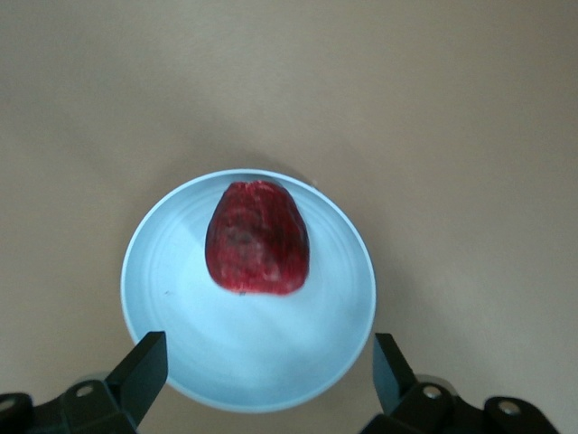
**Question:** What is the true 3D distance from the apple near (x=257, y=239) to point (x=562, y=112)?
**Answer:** 25.4 cm

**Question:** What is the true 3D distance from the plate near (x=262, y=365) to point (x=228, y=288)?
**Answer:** 10.7 cm

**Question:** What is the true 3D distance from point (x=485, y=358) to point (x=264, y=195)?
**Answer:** 24.6 cm

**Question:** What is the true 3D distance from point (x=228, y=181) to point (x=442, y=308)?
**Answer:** 20.9 cm

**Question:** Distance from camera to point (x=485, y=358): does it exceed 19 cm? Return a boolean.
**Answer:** true

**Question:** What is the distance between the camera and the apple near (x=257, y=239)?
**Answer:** 22.2 cm

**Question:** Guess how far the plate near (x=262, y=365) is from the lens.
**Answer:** 30.1 cm

